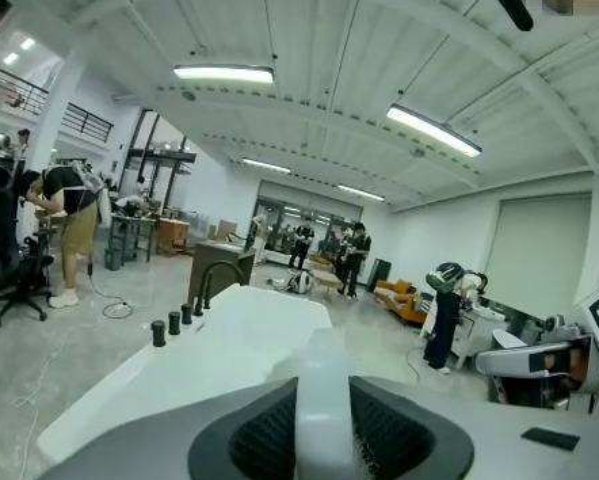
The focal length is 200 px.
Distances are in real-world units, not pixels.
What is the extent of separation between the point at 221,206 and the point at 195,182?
3.344ft

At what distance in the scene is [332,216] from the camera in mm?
5148

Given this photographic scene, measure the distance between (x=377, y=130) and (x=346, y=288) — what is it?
3043 mm

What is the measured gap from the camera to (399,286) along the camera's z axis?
4.139 metres

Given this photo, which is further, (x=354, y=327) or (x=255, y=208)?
(x=255, y=208)

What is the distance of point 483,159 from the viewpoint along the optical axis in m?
2.251

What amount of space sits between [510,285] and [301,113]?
3664 millimetres

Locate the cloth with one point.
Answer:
[328,429]

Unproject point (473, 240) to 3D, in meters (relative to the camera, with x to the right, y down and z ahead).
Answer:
(2.904, -0.108, 2.782)

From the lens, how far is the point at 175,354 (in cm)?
60.8

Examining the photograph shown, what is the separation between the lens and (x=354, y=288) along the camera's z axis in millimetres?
4090

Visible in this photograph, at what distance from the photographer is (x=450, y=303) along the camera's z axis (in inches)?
68.02

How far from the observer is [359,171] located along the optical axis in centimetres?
445.7

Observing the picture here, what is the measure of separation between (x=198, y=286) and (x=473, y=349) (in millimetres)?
3275

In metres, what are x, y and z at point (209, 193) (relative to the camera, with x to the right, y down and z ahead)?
(-2.348, -1.264, 5.288)

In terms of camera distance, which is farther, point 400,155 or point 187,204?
point 187,204

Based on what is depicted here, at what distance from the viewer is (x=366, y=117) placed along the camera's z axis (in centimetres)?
255.4

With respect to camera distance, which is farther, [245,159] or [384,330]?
[245,159]
